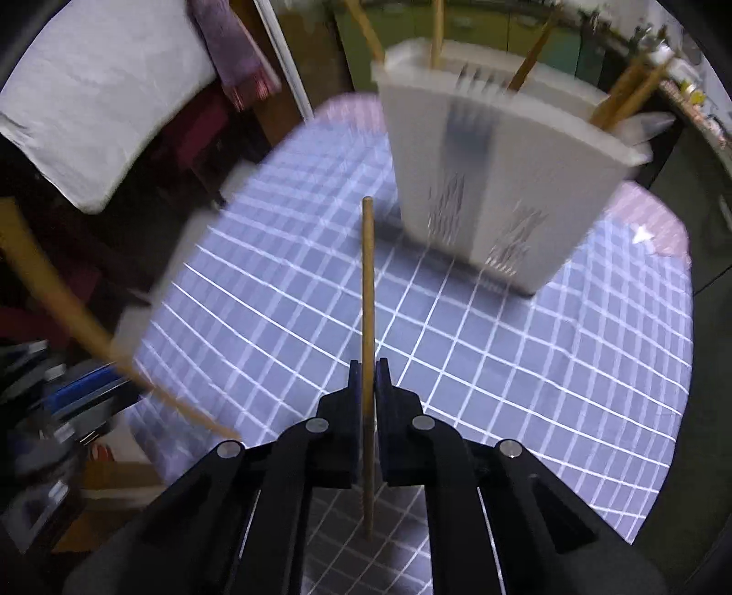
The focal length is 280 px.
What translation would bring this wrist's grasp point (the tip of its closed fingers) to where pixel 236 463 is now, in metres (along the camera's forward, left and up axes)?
(-0.070, 0.034, -0.006)

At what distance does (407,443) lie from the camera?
0.074 metres

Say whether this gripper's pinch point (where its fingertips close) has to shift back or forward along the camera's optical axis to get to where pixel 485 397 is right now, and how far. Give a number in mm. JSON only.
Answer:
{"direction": "forward", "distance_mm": 52}

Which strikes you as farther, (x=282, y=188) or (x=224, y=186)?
(x=224, y=186)

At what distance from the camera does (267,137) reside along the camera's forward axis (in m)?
1.210

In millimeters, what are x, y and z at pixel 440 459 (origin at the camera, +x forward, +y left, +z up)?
(63, -20, -40)

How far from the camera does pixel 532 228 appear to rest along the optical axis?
15.0 centimetres

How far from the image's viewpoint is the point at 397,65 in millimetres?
103

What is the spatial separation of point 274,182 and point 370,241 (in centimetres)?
24.8

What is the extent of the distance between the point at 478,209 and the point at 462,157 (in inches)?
1.63

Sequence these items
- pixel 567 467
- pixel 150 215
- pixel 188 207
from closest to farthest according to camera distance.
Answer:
pixel 567 467, pixel 150 215, pixel 188 207

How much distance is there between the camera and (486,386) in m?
0.184

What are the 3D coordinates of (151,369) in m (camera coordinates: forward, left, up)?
(0.245, 0.239, -0.075)

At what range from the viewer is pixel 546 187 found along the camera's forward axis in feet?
0.385

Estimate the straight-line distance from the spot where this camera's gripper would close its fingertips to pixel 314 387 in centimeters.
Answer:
9.3

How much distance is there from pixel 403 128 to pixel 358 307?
13.9 cm

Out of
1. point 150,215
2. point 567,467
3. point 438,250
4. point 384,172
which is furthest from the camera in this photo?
point 150,215

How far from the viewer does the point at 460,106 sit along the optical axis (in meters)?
0.107

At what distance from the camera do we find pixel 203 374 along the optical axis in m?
0.231

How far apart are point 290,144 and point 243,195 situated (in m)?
0.103

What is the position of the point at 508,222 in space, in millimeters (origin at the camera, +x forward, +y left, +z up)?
(161, -94, 52)

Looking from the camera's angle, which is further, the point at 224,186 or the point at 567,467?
the point at 224,186

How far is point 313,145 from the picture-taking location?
12.98 inches

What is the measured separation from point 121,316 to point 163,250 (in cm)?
52.2

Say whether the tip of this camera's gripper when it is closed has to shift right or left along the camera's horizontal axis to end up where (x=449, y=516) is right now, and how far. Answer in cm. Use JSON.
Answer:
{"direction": "right", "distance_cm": 1.7}

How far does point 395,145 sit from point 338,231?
0.374ft

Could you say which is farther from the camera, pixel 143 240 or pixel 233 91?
pixel 143 240
